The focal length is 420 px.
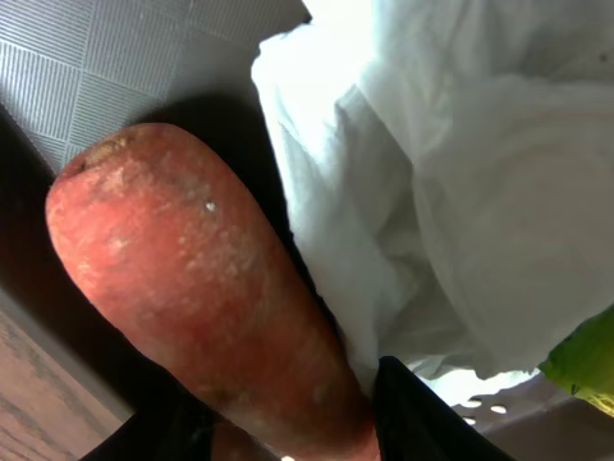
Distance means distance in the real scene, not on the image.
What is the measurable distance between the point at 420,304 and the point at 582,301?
0.030 m

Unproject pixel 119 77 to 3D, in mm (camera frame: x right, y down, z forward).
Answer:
(-30, -24, 64)

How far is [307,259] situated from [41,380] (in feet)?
0.237

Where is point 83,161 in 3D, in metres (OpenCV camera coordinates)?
(-0.032, -0.010, 0.059)

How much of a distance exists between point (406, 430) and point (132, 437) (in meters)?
0.044

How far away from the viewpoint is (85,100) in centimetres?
6.5

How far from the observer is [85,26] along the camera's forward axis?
6.0 centimetres

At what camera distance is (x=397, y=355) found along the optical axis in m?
0.092

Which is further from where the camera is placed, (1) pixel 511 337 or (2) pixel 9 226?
(1) pixel 511 337

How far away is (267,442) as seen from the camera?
0.264 feet

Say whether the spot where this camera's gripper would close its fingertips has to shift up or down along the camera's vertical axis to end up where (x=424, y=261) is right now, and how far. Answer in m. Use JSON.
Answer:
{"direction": "up", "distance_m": 0.028}

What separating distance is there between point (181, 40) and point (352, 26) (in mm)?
27

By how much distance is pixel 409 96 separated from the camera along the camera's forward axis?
2.75 inches

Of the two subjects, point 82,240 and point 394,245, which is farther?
point 394,245

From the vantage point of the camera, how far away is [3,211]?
0.208 ft

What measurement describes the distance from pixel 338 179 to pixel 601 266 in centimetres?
5.3

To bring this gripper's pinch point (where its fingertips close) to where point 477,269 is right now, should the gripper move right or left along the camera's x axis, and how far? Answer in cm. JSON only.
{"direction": "right", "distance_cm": 3.8}

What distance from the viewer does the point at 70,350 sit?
2.85 inches

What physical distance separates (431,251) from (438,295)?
0.040 ft

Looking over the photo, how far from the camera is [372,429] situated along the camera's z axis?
0.292 feet

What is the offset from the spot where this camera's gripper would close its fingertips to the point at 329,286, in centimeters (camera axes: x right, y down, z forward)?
(0.9, -2.4, -1.7)

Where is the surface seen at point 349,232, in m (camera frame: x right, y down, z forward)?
(0.008, 0.000, 0.078)

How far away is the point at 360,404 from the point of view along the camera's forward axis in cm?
8.6

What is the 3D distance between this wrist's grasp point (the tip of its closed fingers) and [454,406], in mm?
62

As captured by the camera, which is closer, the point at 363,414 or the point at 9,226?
the point at 9,226
